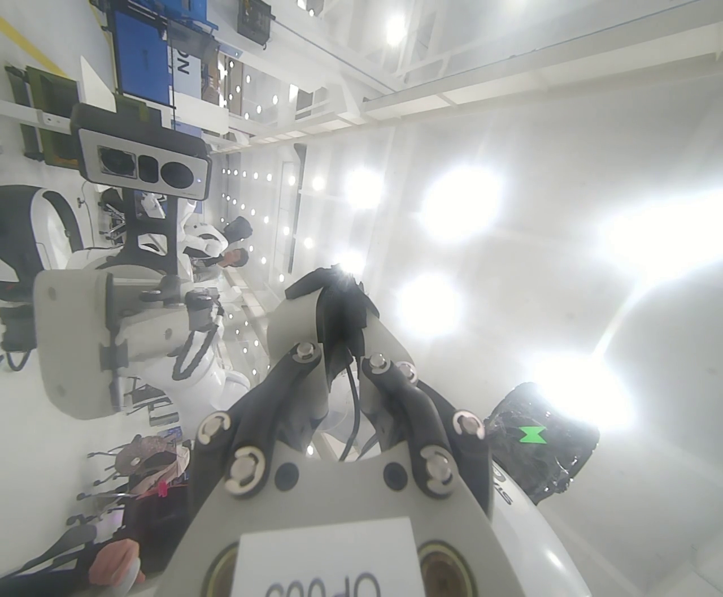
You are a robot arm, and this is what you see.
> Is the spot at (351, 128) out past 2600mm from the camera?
Yes
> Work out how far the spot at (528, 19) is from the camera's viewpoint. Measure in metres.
Roughly 2.749m from the viewpoint.
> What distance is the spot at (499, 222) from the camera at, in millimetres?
The spot at (499, 222) sits about 3058mm away.
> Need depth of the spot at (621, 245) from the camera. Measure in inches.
Its depth is about 87.0in.
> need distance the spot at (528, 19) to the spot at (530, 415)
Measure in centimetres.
Estimated: 427.8cm.
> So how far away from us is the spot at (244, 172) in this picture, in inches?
The depth is 272.2in.
